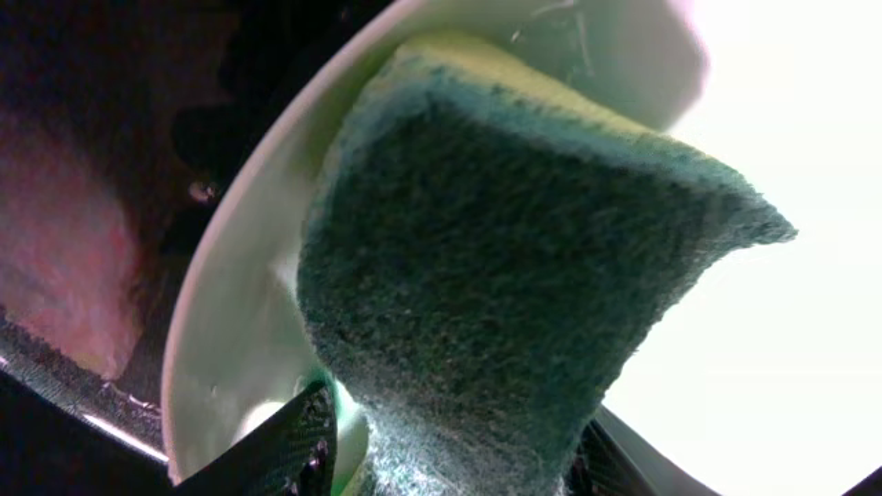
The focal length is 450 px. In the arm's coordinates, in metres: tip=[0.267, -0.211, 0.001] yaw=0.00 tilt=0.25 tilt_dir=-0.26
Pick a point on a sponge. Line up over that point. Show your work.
Sponge: pixel (430, 298)
Where the gripper would land: (428, 370)
Error right in the image ≈ -0.002 m
Error up in the image ≈ 0.032 m
Image right, in the arm's axes = (cos(yaw), sin(yaw)) = (cos(0.00), sin(0.00)) = (1.000, 0.000)
Image up, in the arm's axes = (-sin(yaw), cos(yaw)) = (0.000, 1.000)
Move = error right * image right + error up * image up = -0.002 * (1.000, 0.000) + 0.032 * (0.000, 1.000) = (-0.002, 0.032) m
New position = tip + move = (0.267, -0.211) + (-0.002, 0.032) = (0.265, -0.179) m
Length of the move = sqrt((-0.002)^2 + 0.032^2) = 0.032 m
Already lined up (within 0.02 m)? 0.032 >= 0.02, so no
